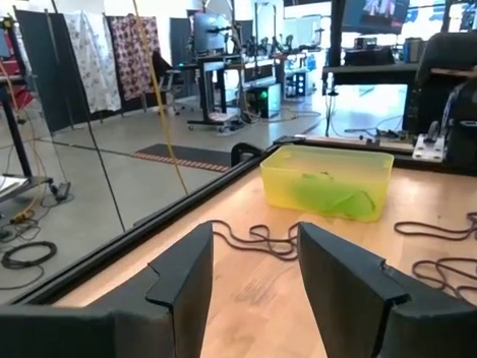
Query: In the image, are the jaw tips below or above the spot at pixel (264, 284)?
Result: above
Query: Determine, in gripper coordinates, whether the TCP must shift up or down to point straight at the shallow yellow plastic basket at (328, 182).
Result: down
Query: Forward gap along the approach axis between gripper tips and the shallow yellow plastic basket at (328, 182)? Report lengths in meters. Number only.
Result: 0.342
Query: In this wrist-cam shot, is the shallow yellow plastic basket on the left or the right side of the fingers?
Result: right
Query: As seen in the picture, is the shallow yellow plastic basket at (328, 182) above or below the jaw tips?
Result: above
